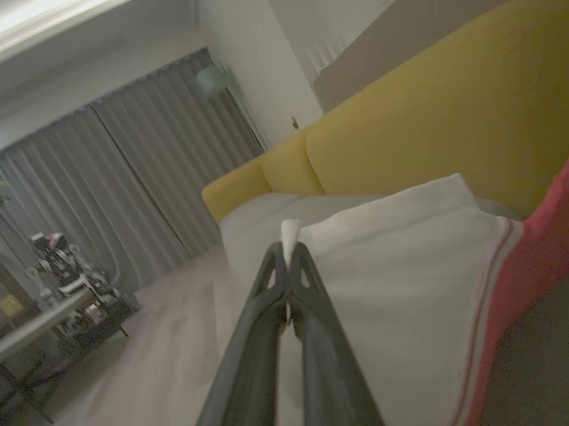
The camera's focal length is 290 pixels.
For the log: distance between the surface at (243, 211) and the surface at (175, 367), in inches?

42.0 inches

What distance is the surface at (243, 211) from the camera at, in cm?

209.0 centimeters

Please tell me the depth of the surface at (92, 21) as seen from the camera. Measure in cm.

239.4 centimeters

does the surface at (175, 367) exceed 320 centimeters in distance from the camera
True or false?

False

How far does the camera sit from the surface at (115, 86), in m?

2.969 meters

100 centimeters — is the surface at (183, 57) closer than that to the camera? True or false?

False

